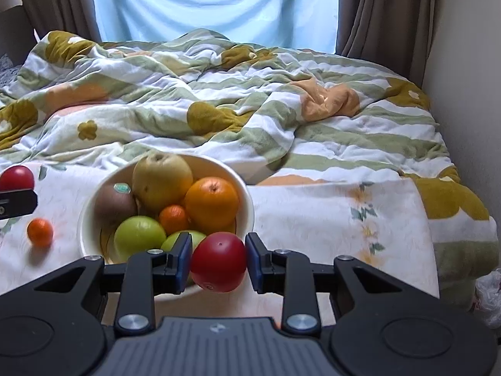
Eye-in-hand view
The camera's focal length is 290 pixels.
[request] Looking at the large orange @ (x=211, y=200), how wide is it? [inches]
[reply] 2.2 in
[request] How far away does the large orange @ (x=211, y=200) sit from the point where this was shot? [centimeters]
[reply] 29.4 cm
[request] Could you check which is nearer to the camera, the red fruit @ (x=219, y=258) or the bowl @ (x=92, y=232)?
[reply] the red fruit
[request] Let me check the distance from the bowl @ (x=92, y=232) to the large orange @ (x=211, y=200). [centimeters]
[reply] 14.6 cm
